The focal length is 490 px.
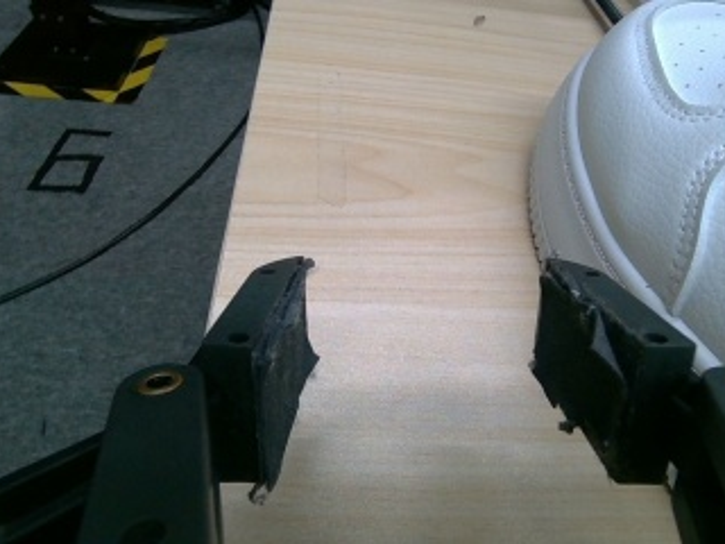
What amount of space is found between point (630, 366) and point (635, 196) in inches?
2.71

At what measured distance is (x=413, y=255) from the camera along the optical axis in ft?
0.51

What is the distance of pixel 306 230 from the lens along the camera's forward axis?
0.520 ft

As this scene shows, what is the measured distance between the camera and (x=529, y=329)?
142 millimetres

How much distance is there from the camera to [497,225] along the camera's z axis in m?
0.17

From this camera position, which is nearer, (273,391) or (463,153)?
(273,391)

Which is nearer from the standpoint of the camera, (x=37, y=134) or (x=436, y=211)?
(x=436, y=211)

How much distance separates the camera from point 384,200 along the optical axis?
17.0 centimetres

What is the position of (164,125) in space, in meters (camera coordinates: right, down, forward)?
(-0.474, -0.351, 1.197)

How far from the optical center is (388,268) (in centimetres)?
15.2

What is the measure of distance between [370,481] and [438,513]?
0.055 ft

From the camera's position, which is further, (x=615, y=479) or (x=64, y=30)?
(x=64, y=30)

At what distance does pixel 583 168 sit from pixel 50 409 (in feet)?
2.82

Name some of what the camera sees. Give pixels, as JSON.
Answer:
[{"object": "cable", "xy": [78, 261]}]

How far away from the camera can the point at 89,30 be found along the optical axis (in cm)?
137.9

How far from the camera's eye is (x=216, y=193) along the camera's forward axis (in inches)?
42.32

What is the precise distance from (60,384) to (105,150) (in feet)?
1.87

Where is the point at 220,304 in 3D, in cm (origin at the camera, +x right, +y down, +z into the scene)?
(-3.7, 0.9, 13.1)
